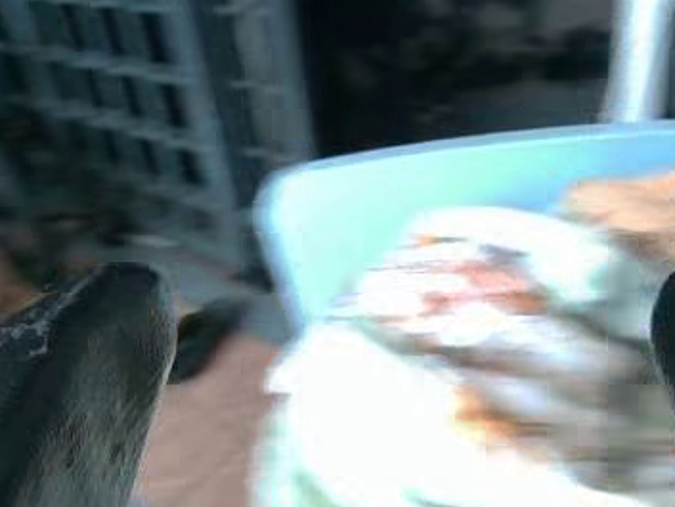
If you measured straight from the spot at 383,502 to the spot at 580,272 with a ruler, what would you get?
In the real scene, the spot at 383,502 and the spot at 580,272 are separated by 16.7 centimeters, point to point.

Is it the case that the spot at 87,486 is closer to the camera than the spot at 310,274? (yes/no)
yes

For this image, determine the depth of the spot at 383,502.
The depth of the spot at 383,502 is 36.0 centimeters.

